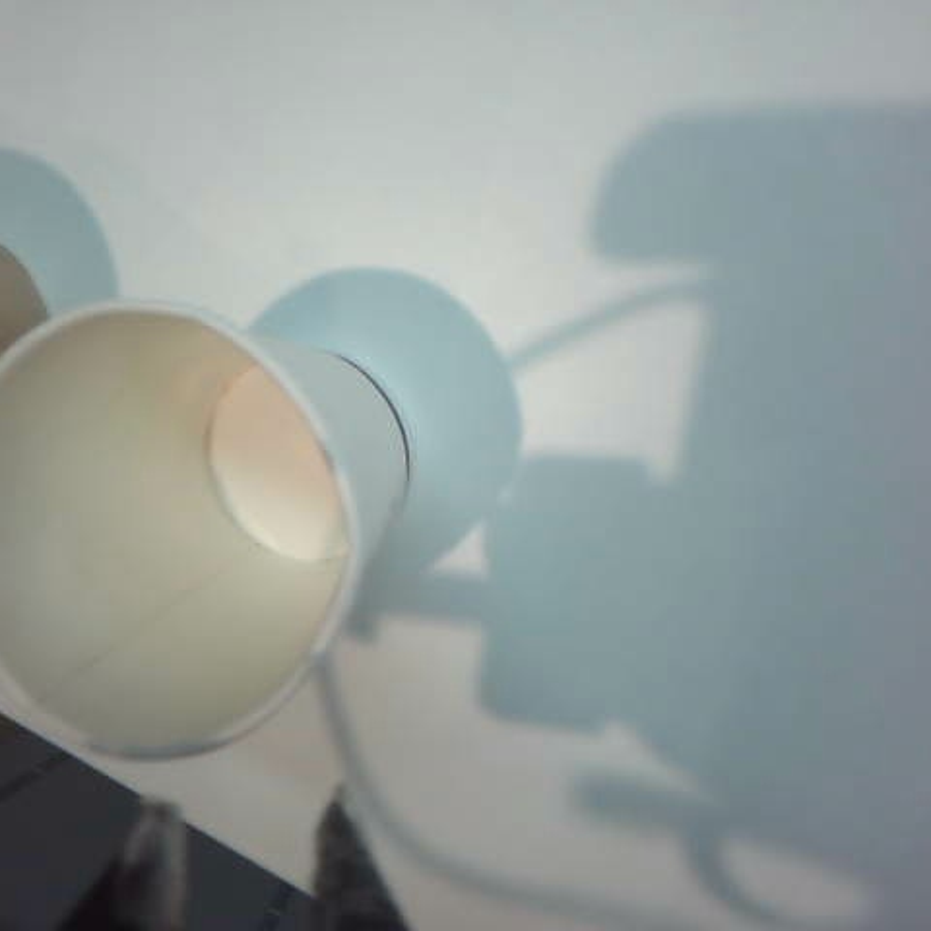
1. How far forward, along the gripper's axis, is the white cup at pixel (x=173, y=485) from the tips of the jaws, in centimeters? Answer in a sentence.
Measured along the approach axis, the fingertips are short of the white cup at pixel (x=173, y=485) by 12 cm.
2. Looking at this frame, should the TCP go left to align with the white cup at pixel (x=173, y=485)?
yep
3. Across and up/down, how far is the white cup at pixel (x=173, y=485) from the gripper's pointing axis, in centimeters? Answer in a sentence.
To line the gripper up with the white cup at pixel (x=173, y=485) in its own frame, it should move 3 cm to the left and 4 cm down.
